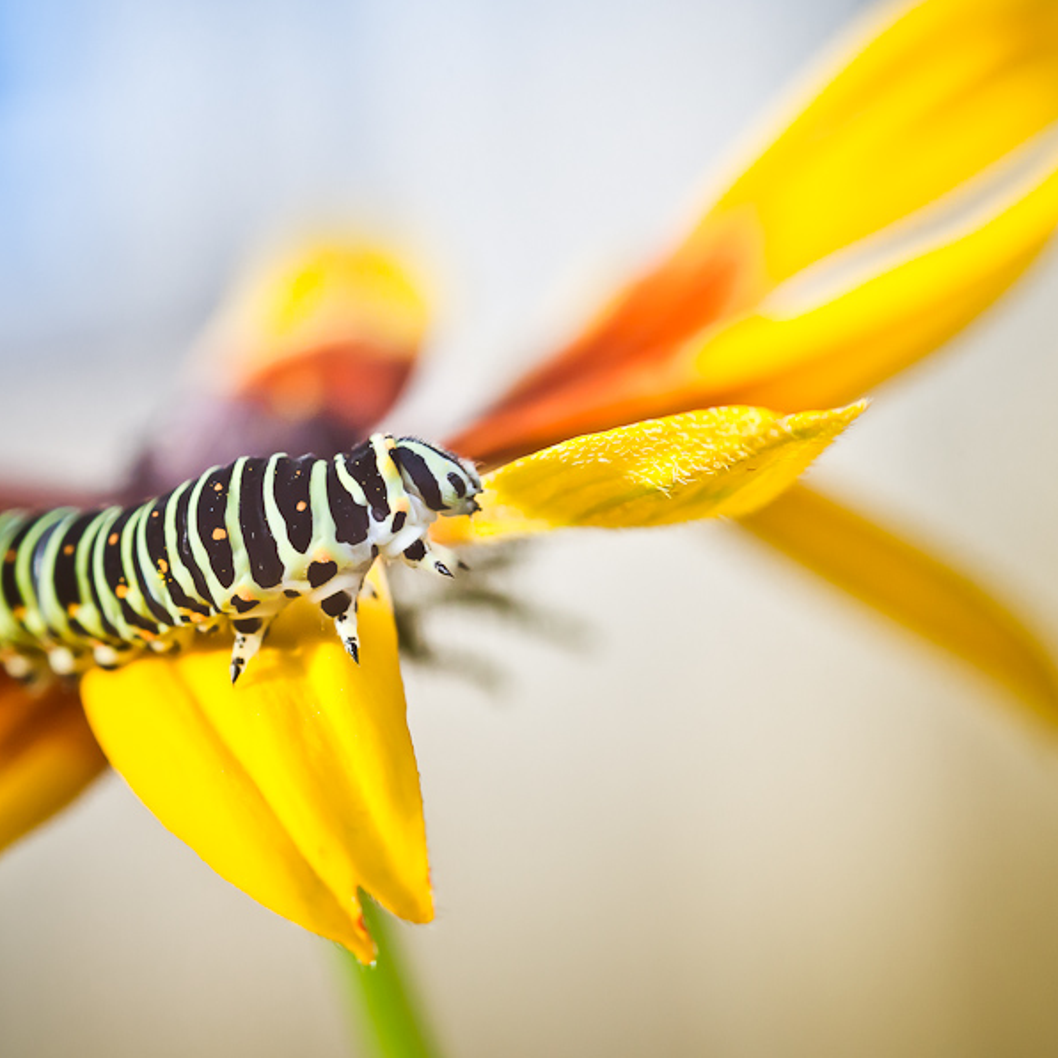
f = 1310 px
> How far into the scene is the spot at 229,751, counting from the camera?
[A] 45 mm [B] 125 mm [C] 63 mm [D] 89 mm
[C] 63 mm
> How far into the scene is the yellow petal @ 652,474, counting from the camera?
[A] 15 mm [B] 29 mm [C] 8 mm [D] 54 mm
[D] 54 mm
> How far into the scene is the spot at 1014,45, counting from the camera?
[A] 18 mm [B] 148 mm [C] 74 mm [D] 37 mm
[C] 74 mm
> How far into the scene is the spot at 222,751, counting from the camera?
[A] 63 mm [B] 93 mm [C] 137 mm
[A] 63 mm
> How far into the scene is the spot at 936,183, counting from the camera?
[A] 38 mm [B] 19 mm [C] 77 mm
[C] 77 mm
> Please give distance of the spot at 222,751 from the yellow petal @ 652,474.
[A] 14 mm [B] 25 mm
[B] 25 mm
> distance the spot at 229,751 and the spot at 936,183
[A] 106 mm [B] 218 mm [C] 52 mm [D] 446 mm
[C] 52 mm
